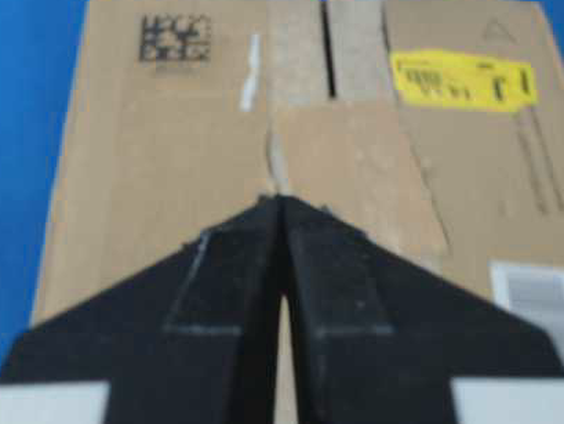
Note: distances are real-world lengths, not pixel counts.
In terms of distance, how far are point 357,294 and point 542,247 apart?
0.756 feet

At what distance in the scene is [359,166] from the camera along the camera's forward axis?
0.336m

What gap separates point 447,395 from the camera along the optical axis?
85 mm

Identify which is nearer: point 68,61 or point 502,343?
point 502,343

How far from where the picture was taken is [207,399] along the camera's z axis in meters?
0.085

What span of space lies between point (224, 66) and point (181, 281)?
26.5cm

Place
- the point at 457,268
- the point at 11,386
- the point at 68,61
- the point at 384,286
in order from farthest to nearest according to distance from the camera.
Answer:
the point at 68,61 → the point at 457,268 → the point at 384,286 → the point at 11,386

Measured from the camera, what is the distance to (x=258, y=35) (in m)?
0.382

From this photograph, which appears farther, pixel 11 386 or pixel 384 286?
pixel 384 286

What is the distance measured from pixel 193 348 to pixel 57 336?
15 millimetres

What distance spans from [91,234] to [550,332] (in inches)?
6.34

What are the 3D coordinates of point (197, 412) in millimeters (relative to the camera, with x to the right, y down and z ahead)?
(-8, 19, 83)

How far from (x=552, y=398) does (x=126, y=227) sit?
0.820ft

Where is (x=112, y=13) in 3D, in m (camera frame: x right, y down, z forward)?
(-0.076, -0.089, 0.398)

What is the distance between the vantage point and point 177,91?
36.3 centimetres

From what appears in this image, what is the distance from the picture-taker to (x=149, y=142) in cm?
34.6

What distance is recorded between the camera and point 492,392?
3.33 inches

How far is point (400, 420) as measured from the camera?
3.25 inches

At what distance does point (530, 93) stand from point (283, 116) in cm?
10.8

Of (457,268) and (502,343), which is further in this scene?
(457,268)

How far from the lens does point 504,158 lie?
1.152 ft

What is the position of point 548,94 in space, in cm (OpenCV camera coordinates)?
(11.3, -5.0, 37.8)

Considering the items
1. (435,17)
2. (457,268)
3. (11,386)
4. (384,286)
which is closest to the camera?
(11,386)
